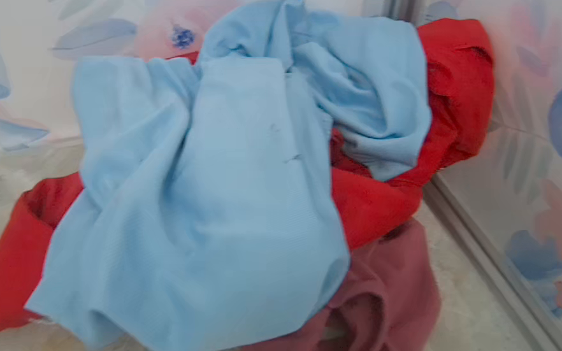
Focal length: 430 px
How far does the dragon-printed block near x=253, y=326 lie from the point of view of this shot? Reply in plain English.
There isn't a dragon-printed block in this view.
Work out how far the spot at pixel x=198, y=210 is from the camera's viewpoint. Reply in plain English.
28.1 centimetres from the camera.
The maroon-pink cloth near x=351, y=330: less than 70 centimetres from camera?
Yes
Locate the light blue cloth and estimate the distance from the camera (centimetres).
x=198, y=205, 28.3 centimetres
Find the red cloth and give the pixel.
x=13, y=252
Estimate the distance from the camera to the spot at pixel x=72, y=311. Reply in plain English.
The depth is 27.8 centimetres.
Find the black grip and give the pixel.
I don't see the black grip anywhere in the frame.
